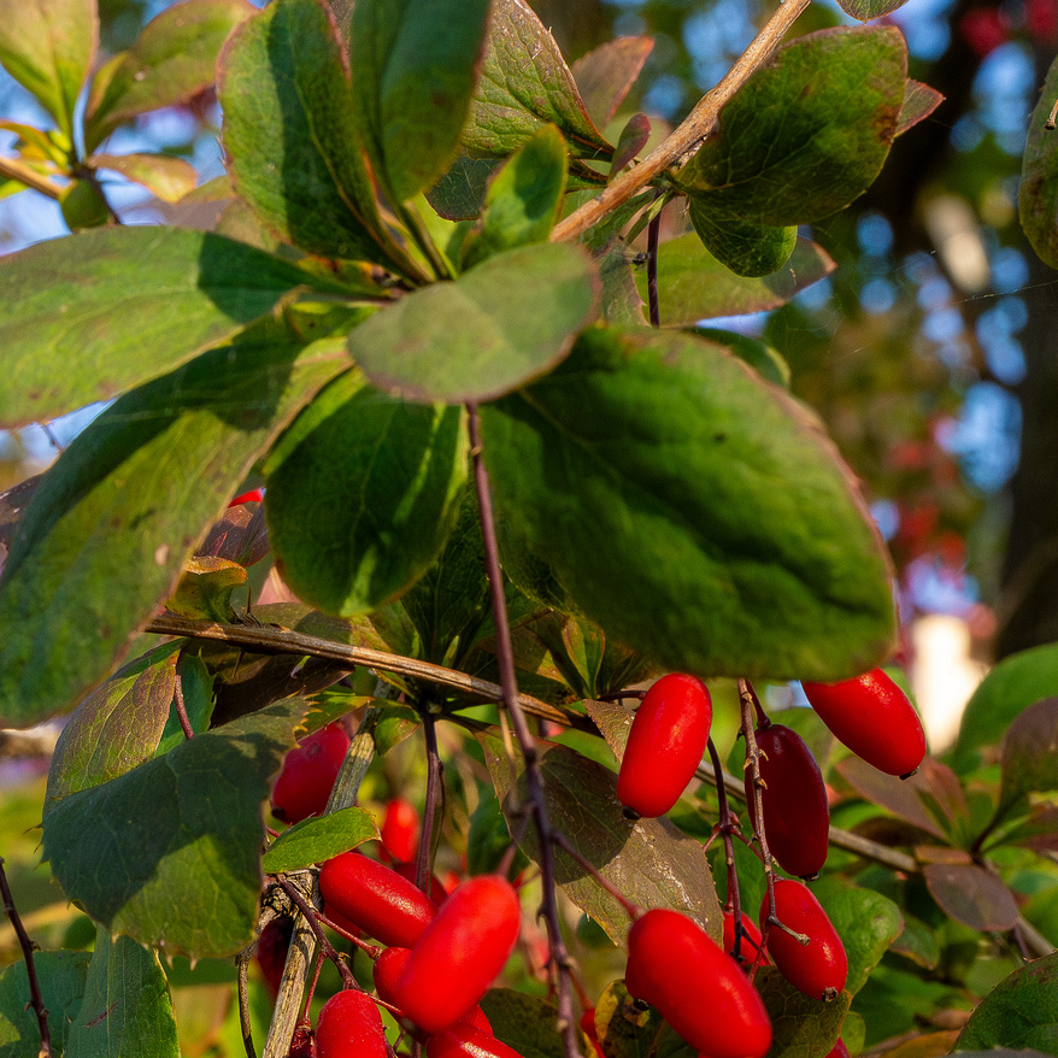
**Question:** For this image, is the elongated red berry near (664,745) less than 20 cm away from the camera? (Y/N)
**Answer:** Y

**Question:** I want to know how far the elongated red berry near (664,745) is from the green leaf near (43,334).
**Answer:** ~52 mm

